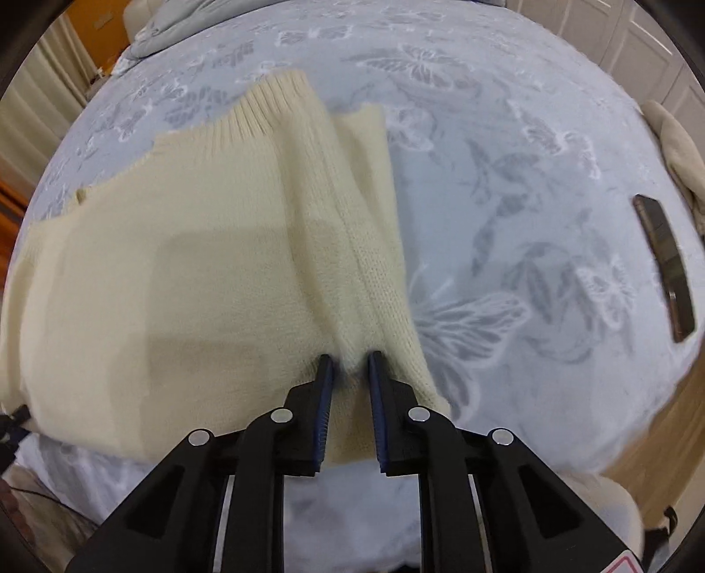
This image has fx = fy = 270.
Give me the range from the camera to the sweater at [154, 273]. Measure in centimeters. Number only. 15
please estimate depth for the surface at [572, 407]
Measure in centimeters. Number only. 11
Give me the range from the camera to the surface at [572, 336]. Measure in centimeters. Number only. 13
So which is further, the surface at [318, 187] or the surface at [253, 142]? surface at [253, 142]
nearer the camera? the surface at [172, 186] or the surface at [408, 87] surface at [172, 186]
